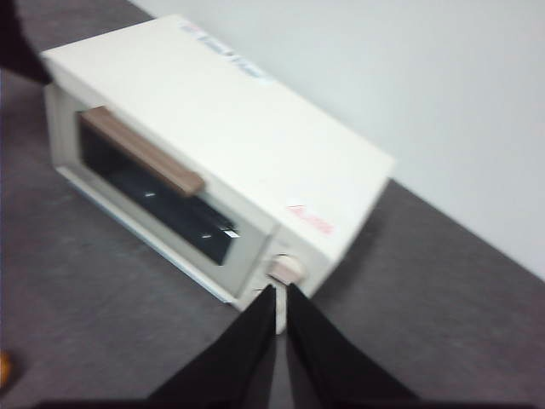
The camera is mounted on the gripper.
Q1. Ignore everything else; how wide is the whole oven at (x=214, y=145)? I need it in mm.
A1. Around 357 mm, I'd say.

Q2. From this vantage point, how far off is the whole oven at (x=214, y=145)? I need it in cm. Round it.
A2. It's about 38 cm away.

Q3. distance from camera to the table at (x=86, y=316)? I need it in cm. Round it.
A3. Approximately 43 cm.

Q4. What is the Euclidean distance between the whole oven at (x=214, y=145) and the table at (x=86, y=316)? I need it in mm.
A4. The distance is about 245 mm.

